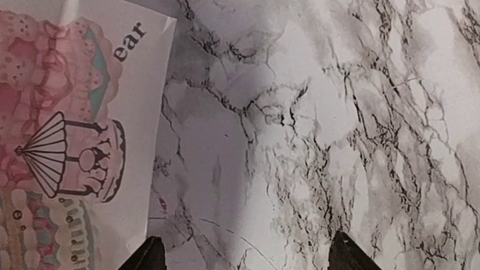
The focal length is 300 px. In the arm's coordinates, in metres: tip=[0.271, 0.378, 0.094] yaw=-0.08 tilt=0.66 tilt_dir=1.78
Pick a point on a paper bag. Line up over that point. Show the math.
Paper bag: at (73, 57)
Going straight down, the gripper lands at: (275, 209)
Gap right in the picture ≈ -0.062 m
Gap up in the picture ≈ 0.069 m
Picture right, in the arm's axes = (cos(yaw), sin(yaw)) = (cos(-0.08), sin(-0.08)) = (0.997, -0.080)
Picture up, in the arm's axes = (-sin(yaw), cos(yaw)) = (0.080, 0.997)
Move = gap right * picture right + gap up * picture up = -0.062 * (0.997, -0.080) + 0.069 * (0.080, 0.997) = (-0.056, 0.074) m
Goal = tip + move = (0.271, 0.378) + (-0.056, 0.074) = (0.215, 0.452) m
Distance to move = sqrt((-0.056)^2 + 0.074^2) = 0.093 m
Lined up to begin with (within 0.02 m)? 0.093 >= 0.02, so no
